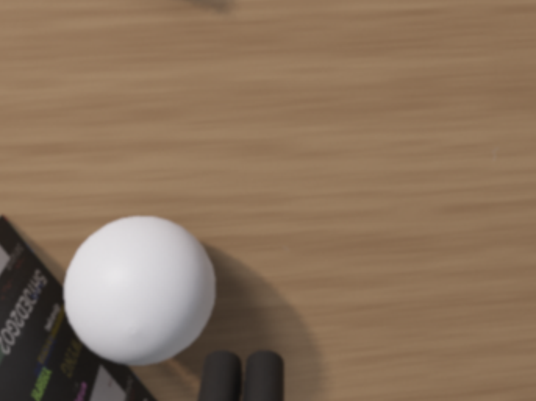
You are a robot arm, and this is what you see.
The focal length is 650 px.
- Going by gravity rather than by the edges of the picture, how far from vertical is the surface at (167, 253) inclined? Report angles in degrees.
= 27
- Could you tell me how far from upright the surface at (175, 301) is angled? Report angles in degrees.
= 54
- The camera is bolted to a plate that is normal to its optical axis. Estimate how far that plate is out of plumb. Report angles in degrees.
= 67
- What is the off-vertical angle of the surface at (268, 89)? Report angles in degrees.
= 90
